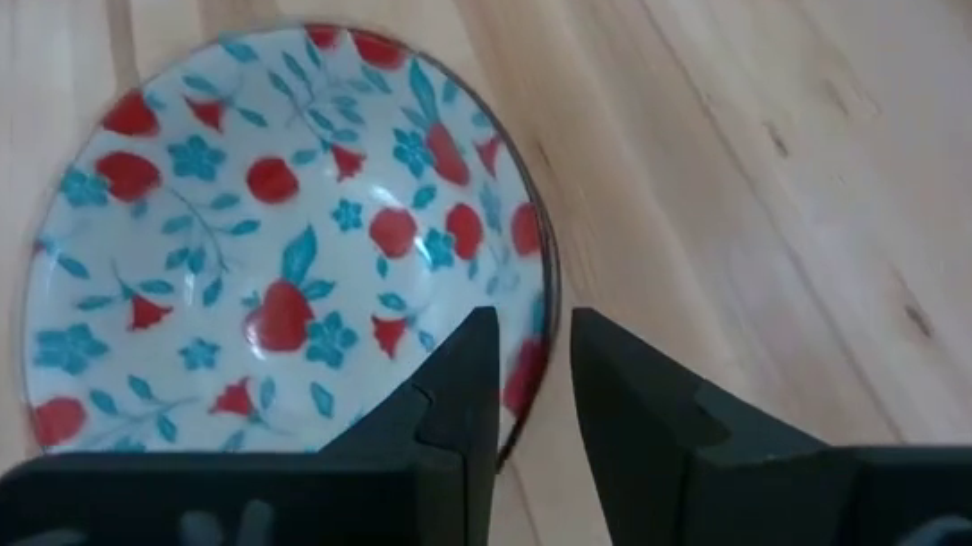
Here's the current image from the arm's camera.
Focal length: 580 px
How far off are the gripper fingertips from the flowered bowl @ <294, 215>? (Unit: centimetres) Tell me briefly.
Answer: The flowered bowl @ <294, 215> is located 8.9 centimetres from the end effector's fingertips.
